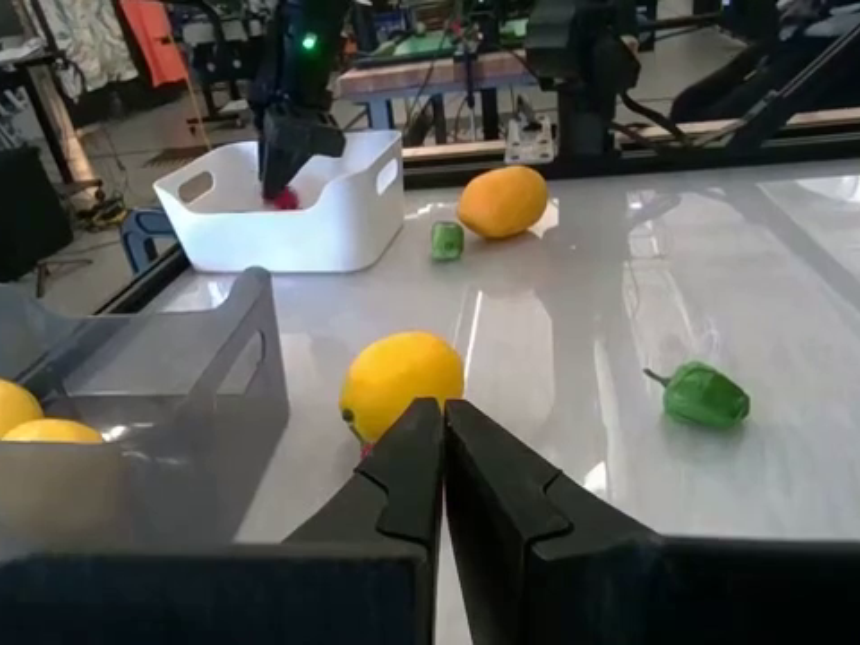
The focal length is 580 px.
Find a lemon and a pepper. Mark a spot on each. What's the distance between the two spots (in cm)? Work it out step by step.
Lemon: pixel (407, 368), depth ≈ 27.3 cm
Pepper: pixel (705, 400), depth ≈ 26.1 cm
Gap in the image plane ≈ 13.5 cm
Depth gap = 27.3 - 26.1 = 1.2 cm
Distance = √(gap in the image plane² + depth gap²) = √(13.5² + 1.2²) = 13.6 cm
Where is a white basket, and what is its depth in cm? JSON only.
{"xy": [330, 235], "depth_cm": 45.3}
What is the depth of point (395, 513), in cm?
6.3
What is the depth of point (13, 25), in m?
3.41
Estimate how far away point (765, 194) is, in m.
0.48
